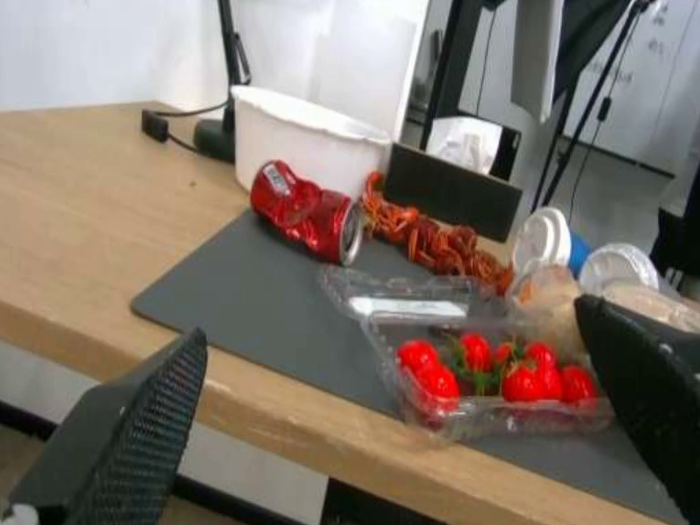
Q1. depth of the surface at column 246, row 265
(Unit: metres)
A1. 0.402 m.

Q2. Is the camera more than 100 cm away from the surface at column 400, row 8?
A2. Nope.

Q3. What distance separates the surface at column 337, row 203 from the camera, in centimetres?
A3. 45.3 cm.

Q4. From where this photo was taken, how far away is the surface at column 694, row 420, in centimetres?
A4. 7.9 cm.

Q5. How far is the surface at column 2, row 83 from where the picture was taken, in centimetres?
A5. 93.3 cm.

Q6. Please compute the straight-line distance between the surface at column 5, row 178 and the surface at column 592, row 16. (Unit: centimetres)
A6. 136.9 cm.

